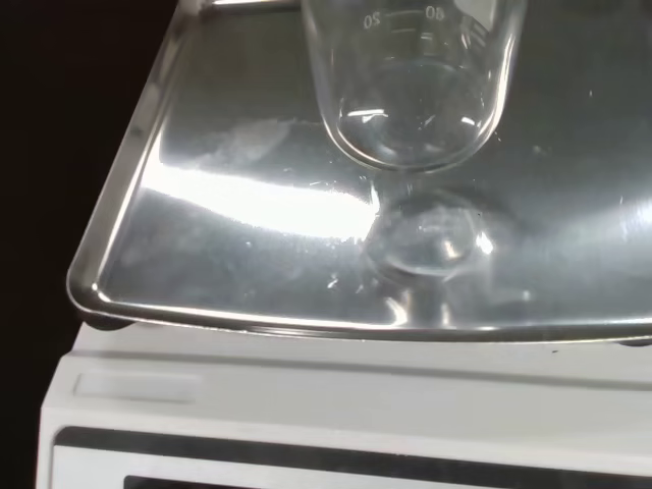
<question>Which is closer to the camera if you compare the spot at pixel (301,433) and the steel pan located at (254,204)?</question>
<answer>The spot at pixel (301,433).</answer>
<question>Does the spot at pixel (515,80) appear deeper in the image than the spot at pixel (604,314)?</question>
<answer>Yes.</answer>
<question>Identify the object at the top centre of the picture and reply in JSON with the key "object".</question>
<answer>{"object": "glass beaker"}</answer>
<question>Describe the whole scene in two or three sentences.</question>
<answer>A clear glass beaker with white markings stands on a shiny metal tray with a raised rim. The tray sits on top of a white device with a dark-bordered panel at the front, which looks like a weighing scale. Bright light reflects off the metal, and the background on the left is dark.</answer>
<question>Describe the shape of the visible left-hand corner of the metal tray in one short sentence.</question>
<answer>The corner is rounded.</answer>
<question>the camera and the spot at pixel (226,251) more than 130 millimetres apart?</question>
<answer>Yes.</answer>
